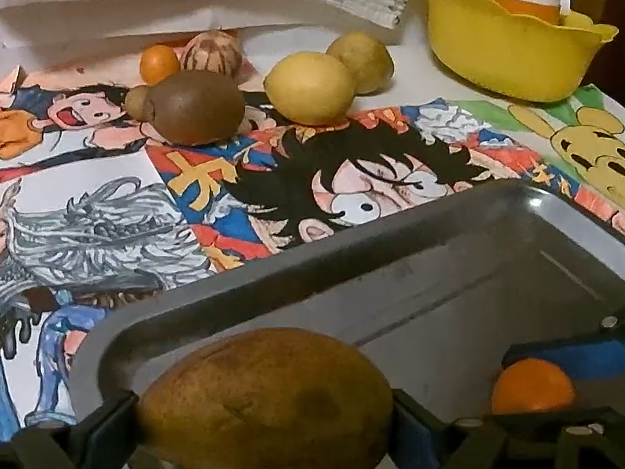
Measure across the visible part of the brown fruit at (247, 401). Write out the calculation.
Actual span ≈ 6.5 cm
Edge pixels: (168, 370), (383, 456)
Span in the image = sqrt((383 - 168)^2 + (456 - 370)^2) = 232 px
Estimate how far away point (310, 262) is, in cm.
23.2
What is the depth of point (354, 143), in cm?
33.7
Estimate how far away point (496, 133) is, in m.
0.357
